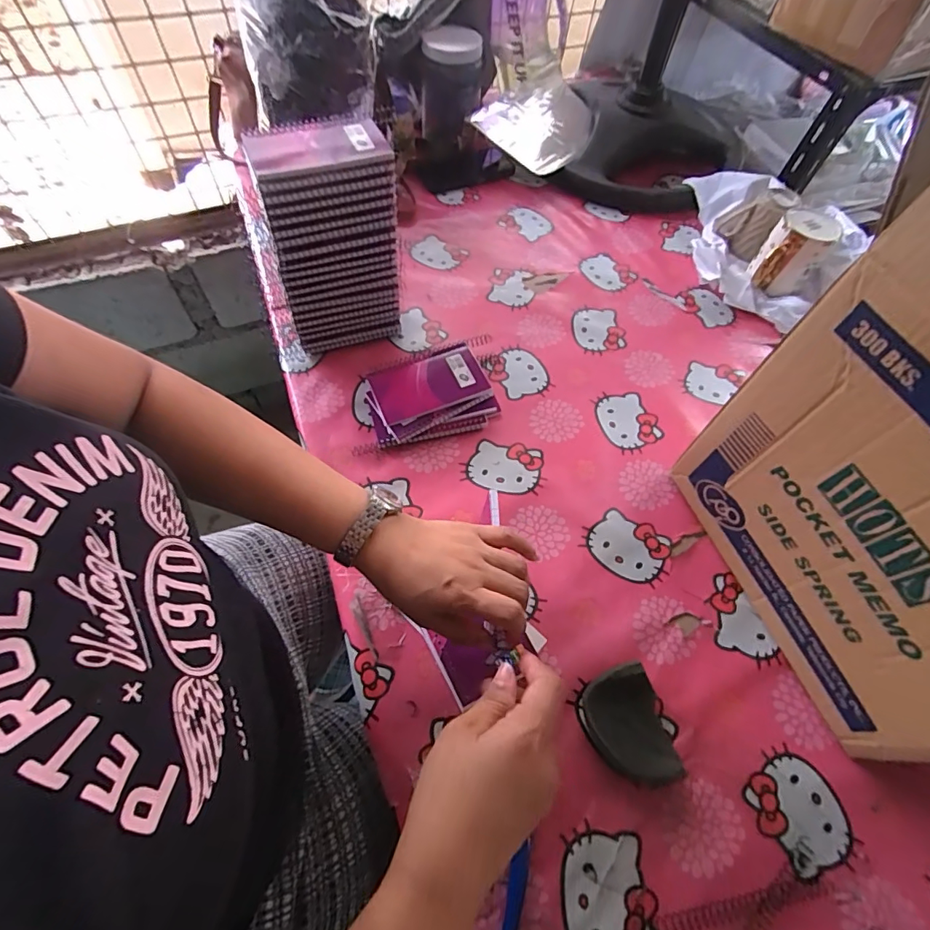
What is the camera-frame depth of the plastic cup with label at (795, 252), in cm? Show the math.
Opposite edges: (826, 213), (760, 291)
True size across the line of sight ~ 14.7 cm
Apparent size = sqrt((826 - 760)**2 + (291 - 213)**2) = 102 px
Focal length ~ 480 px
Distance = focal length * true size / apparent size = 480 * 14.7 / 102 = 69.2 cm
